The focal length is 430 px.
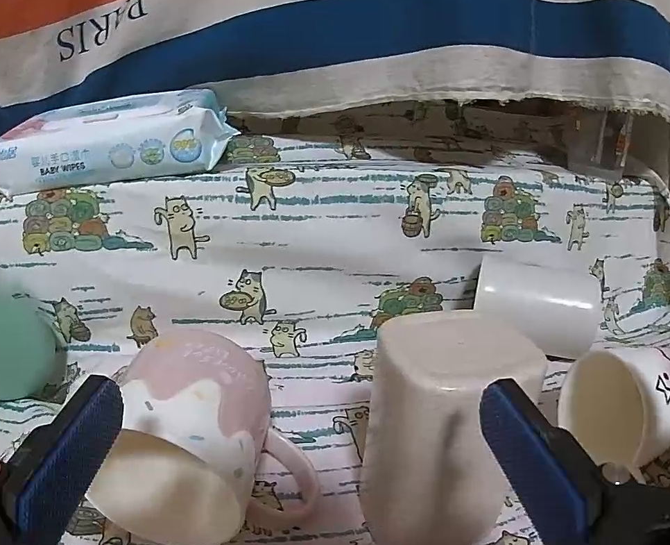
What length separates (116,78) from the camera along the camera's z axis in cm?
35.0

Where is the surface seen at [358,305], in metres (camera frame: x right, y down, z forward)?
(0.022, 0.029, 0.384)

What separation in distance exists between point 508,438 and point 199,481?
0.119m

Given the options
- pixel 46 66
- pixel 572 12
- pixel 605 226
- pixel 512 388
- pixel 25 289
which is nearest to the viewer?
pixel 512 388

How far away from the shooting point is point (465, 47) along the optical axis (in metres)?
0.304

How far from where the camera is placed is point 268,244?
1.099ft

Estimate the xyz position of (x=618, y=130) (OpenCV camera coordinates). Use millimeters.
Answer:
(321, -153, 381)

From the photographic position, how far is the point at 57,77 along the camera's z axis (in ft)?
1.084

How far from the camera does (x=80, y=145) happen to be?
27.2cm

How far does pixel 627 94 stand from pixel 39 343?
0.575 metres

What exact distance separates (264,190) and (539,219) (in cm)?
27.4

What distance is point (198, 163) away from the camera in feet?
1.020

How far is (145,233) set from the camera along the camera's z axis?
1.017 feet

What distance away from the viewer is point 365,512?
193 millimetres

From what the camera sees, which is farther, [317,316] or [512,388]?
[317,316]

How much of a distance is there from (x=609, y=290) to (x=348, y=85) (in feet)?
1.277

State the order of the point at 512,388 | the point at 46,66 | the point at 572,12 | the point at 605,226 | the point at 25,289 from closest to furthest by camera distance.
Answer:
1. the point at 512,388
2. the point at 25,289
3. the point at 46,66
4. the point at 572,12
5. the point at 605,226

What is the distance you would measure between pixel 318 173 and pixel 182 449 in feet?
0.808

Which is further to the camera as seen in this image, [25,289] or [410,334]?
[25,289]

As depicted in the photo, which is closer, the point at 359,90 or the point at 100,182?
the point at 100,182

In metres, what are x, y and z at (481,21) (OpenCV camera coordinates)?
(0.127, -0.205, 0.295)

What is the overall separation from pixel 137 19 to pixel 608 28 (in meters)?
0.468

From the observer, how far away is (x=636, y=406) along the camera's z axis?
0.588 ft
